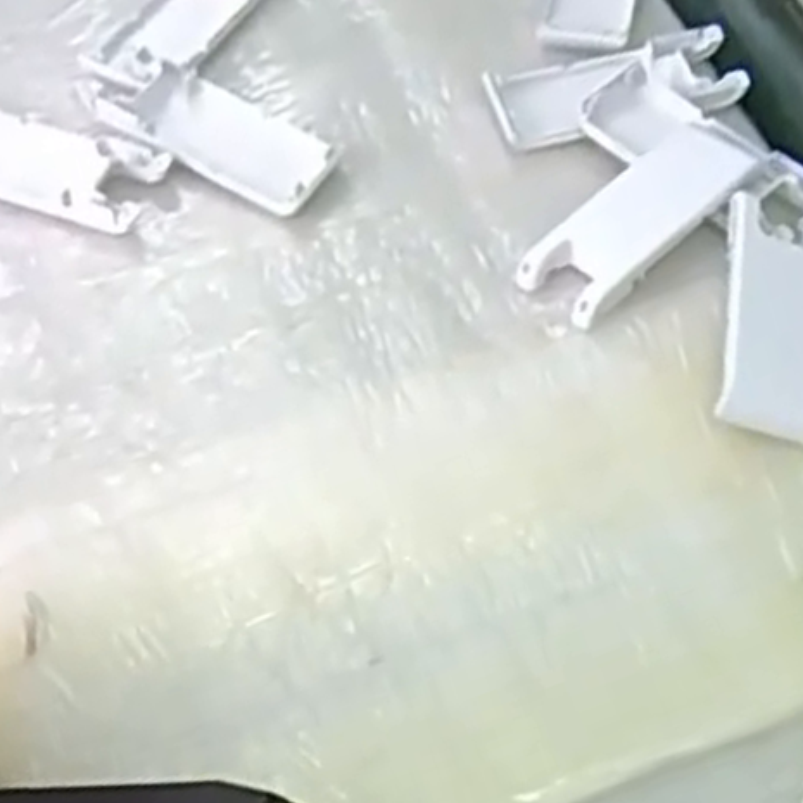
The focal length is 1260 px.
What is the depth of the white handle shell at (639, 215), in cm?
48.7
